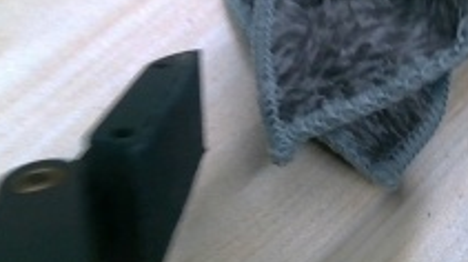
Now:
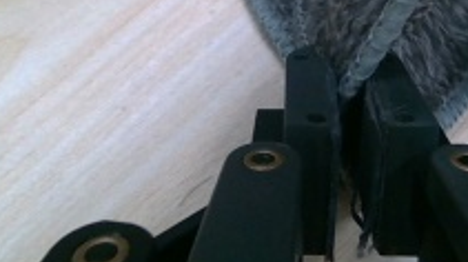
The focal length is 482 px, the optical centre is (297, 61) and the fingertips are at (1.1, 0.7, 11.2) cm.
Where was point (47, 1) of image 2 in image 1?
[29, 2]
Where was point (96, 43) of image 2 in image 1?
[77, 45]
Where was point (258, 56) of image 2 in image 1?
[233, 65]
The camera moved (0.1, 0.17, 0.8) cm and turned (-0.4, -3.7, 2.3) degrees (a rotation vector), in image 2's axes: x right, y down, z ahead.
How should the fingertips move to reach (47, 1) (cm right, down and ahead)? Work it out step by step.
In image 1: (29, 2)
Lens distortion: small
Corrected for the turn = (29, 2) rotated by (0.4, 3.7, -2.3) degrees = (66, 10)
Disparity in x = 66 − 47 = 19 px
Pixels from centre = 66 − 297 = -231 px
Depth = (focal length × move right − pixels from centre × move ahead) ÷ disparity = (482 × 0.1 − (-231) × 0.8) ÷ 19 = (48.2 − (-184.8)) ÷ 19 = 233 ÷ 19 = 12.3 cm
Right of the camera = (x − centre x) × depth ÷ focal length = (47 − 297) × 12.3 ÷ 482 = -6.4 cm
Down from the camera = (y − centre y) × depth ÷ focal length = (1 − 61) × 12.3 ÷ 482 = -1.5 cm
Offset = (right, down, depth) − fingertips = (-6.4, -1.5, 12.3) − (1.1, 0.7, 11.2) = (-7.5, -2.2, 1.1) cm
If I closed now, would that point be between the fingertips? no
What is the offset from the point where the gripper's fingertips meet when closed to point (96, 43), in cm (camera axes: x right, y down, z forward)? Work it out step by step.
In image 1: (77, 45)
Lens distortion: small
Corrected for the turn = (77, 45) rotated by (0.4, 3.7, -2.3) degrees = (113, 50)
Disparity in x = 113 − 96 = 17 px
Pixels from centre = 113 − 297 = -184 px
Depth = (focal length × move right − pixels from centre × move ahead) ÷ disparity = (482 × 0.1 − (-184) × 0.8) ÷ 17 = (48.2 − (-147.2)) ÷ 17 = 195.4 ÷ 17 = 11.5 cm
Right of the camera = (x − centre x) × depth ÷ focal length = (96 − 297) × 11.5 ÷ 482 = -4.8 cm
Down from the camera = (y − centre y) × depth ÷ focal length = (43 − 61) × 11.5 ÷ 482 = -0.4 cm
Offset = (right, down, depth) − fingertips = (-4.8, -0.4, 11.5) − (1.1, 0.7, 11.2) = (-5.9, -1.1, 0.3) cm
If I closed now, would that point be between the fingertips? no
